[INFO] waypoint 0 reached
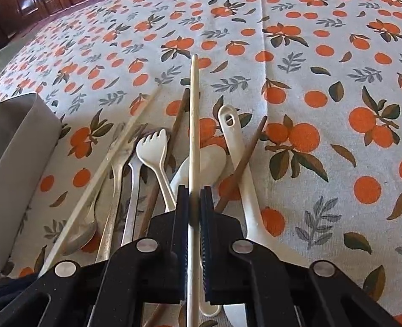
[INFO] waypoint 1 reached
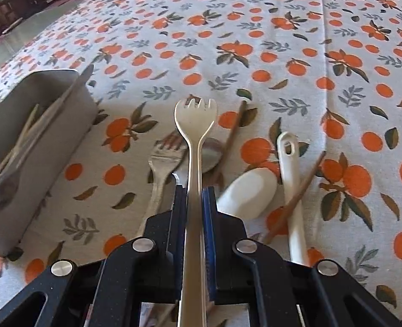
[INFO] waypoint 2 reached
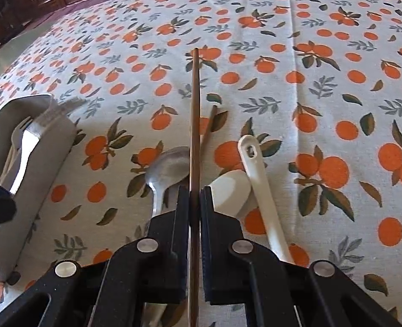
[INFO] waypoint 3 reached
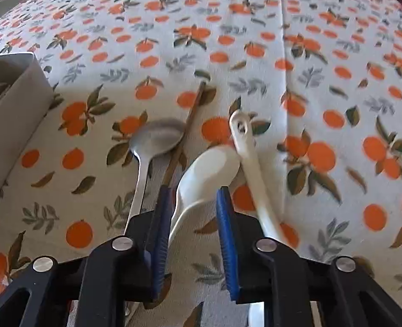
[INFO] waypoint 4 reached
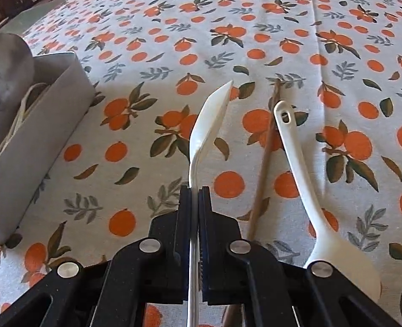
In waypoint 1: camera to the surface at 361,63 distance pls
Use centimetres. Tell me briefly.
Around 24.6 cm.

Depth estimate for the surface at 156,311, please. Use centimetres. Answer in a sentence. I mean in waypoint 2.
The camera is 15.0 cm from the surface at 156,311.

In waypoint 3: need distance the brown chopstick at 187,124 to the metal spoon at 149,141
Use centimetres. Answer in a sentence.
It's about 3.8 cm.

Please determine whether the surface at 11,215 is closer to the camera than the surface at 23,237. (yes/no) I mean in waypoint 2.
yes

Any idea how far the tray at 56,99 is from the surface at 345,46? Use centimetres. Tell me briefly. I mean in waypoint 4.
Around 31.5 cm, point to point.

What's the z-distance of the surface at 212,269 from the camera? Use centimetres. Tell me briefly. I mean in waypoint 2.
Roughly 7.7 cm.

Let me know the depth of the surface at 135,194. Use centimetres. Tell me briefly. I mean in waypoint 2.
Estimated at 21.2 cm.

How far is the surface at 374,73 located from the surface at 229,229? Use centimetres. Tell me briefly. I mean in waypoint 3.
Just about 26.8 cm.

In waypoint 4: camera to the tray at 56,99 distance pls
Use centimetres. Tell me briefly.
Looks like 20.9 cm.

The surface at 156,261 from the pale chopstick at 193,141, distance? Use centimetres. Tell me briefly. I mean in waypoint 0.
Around 8.4 cm.

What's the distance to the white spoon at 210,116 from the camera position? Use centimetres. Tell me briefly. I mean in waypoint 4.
Estimated at 14.2 cm.

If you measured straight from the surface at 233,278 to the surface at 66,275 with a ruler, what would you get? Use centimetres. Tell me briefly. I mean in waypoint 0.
About 5.0 cm apart.

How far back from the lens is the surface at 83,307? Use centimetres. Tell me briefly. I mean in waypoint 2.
Close to 6.6 cm.

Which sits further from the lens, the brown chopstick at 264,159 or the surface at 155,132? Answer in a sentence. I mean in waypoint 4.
It would be the surface at 155,132.

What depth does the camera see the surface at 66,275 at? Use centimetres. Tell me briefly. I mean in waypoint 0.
Roughly 6.5 cm.

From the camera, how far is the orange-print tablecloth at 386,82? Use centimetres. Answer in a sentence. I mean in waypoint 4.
The camera is 20.8 cm from the orange-print tablecloth at 386,82.

